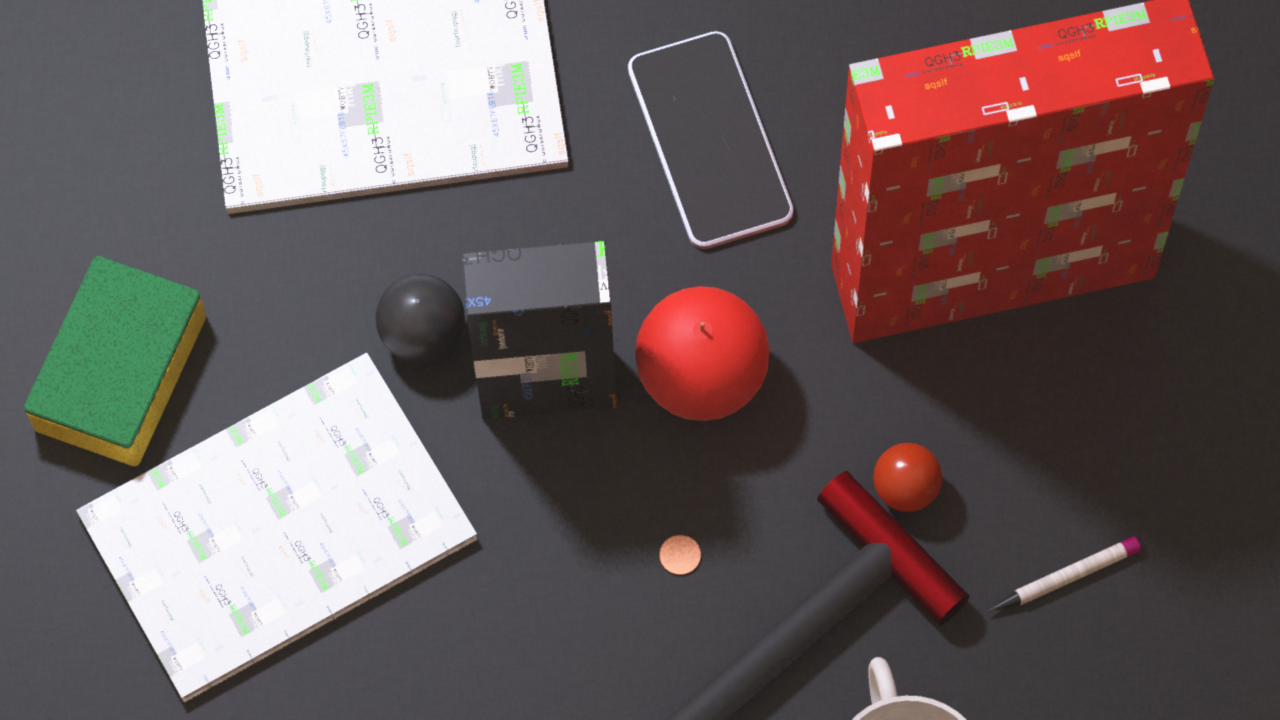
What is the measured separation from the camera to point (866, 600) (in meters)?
2.236

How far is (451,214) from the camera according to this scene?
2.338 m

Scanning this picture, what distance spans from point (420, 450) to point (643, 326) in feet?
0.530

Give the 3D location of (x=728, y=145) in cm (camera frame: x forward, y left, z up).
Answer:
(234.5, -5.8, 14.0)

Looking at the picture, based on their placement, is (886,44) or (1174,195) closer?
(1174,195)

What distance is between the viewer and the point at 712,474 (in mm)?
2268

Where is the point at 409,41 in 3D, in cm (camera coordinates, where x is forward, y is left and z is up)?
(237.5, 15.2, 21.0)

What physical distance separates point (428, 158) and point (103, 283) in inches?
8.95

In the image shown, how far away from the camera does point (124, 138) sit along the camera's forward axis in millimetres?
2362

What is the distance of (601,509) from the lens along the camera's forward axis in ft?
7.416

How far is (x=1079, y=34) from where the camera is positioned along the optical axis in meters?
2.060

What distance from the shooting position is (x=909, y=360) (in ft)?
7.532

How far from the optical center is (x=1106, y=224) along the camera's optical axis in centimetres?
221.3

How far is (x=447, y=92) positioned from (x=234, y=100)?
0.459ft

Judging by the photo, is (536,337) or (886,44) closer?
(536,337)

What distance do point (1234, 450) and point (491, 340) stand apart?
0.481 m
